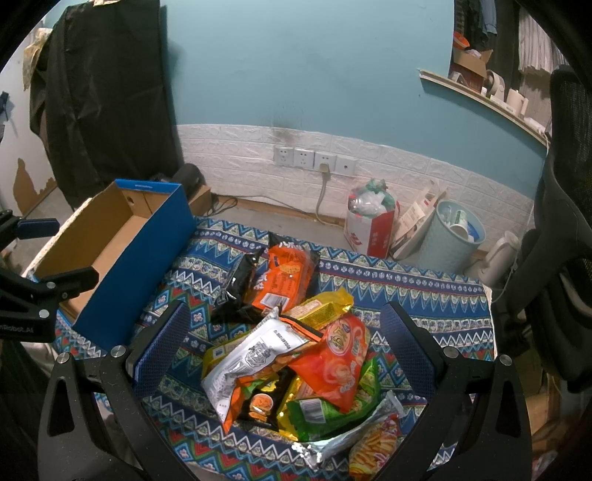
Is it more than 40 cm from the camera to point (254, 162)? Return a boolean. true
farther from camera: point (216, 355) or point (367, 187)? point (367, 187)
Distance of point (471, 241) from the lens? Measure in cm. 62 cm
